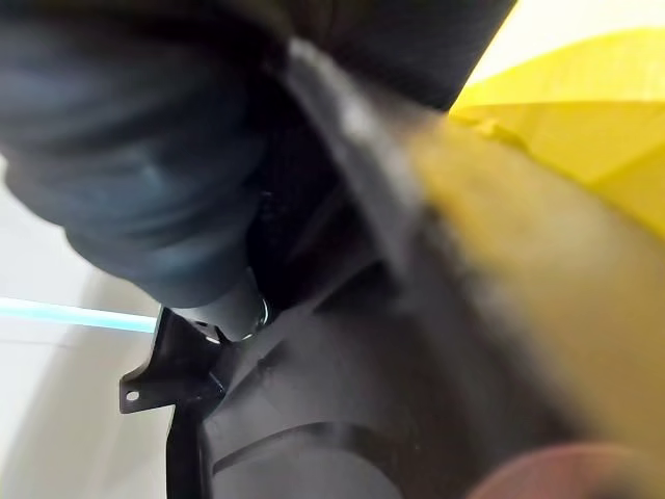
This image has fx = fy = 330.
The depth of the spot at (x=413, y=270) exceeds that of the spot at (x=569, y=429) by 2.8cm.
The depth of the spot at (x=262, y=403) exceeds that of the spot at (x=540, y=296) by 6.6cm.
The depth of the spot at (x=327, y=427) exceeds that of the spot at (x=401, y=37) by 4.1cm.
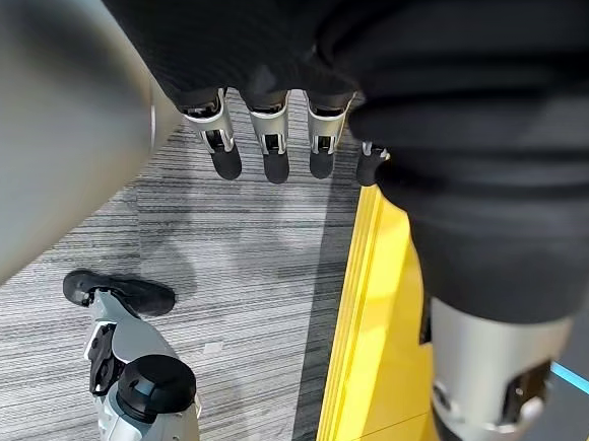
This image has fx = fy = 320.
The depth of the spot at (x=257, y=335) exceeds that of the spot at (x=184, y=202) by 12.4cm.
